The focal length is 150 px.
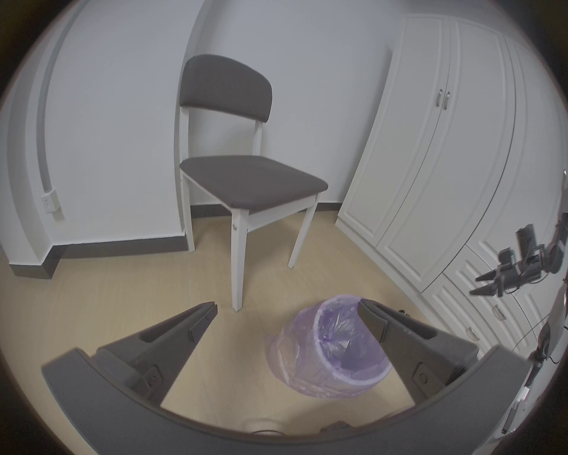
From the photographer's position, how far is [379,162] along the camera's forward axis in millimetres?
811

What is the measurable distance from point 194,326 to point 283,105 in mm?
982

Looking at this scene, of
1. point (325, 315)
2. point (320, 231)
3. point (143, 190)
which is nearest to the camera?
point (325, 315)

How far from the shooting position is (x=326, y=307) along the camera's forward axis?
0.340m

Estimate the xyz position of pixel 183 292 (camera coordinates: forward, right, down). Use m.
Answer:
(0.500, -0.379, 0.244)

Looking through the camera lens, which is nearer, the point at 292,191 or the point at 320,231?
the point at 292,191

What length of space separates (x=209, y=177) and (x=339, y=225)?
1.067 metres

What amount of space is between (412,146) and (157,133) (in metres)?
1.148

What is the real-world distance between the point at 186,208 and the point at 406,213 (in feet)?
3.531

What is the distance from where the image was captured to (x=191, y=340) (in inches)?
2.46

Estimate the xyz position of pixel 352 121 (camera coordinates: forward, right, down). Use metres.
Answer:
(0.936, 0.523, -0.801)

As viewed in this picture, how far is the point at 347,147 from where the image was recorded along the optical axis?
106.5cm

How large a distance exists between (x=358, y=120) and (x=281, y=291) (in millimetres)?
1283

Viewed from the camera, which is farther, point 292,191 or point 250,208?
point 292,191

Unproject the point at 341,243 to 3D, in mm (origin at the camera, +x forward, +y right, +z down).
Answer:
(1022, 409, 102)

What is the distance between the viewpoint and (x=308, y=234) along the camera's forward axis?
40.39 inches

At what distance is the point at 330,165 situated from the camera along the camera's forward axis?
1103mm

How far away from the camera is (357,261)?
0.896m

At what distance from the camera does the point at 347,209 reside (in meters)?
1.081

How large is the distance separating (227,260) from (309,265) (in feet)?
1.350

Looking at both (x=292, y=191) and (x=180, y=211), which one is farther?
(x=180, y=211)

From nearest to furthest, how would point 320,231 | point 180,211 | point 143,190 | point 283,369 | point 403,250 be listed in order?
point 283,369, point 143,190, point 180,211, point 403,250, point 320,231

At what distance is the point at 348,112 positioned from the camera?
87.8 centimetres
